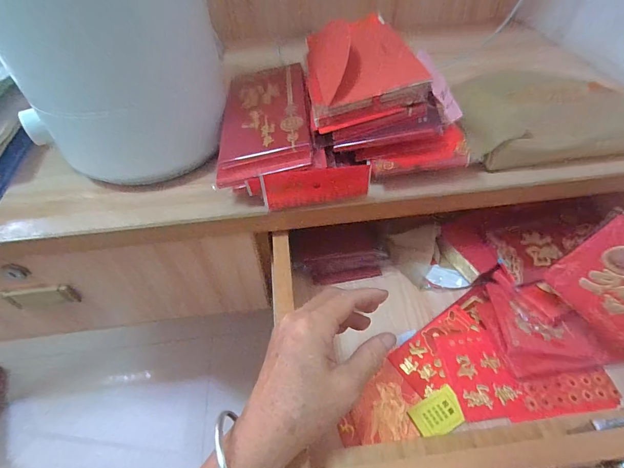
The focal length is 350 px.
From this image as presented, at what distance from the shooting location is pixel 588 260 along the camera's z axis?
34.1 cm

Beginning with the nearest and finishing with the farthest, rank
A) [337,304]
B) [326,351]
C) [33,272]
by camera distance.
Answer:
1. [326,351]
2. [337,304]
3. [33,272]

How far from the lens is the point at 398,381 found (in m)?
0.38

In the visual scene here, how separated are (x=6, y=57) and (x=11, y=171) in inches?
5.70

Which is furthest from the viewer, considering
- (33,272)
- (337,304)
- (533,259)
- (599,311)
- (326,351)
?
(533,259)

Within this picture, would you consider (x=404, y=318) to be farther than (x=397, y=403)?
Yes

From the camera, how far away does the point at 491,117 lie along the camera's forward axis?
0.37 metres

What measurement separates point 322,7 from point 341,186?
484mm

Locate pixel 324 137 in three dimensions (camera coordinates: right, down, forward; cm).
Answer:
(1.2, -8.9, 32.2)

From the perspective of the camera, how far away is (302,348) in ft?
0.75

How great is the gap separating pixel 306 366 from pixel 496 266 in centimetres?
31.2

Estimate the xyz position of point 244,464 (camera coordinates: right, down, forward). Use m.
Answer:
(-0.040, 0.135, 0.205)

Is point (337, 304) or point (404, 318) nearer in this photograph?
point (337, 304)

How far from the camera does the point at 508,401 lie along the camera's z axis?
358mm

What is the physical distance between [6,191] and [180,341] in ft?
3.49

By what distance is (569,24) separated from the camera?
1.877 ft

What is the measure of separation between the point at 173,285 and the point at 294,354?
0.863 ft

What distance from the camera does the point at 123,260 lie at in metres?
0.38

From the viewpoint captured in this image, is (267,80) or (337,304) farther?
(267,80)

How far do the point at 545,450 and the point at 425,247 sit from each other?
0.25m

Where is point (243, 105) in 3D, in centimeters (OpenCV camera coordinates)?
(-7.3, -13.8, 37.4)

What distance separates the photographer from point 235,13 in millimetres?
624

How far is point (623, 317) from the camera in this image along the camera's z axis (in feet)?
1.09
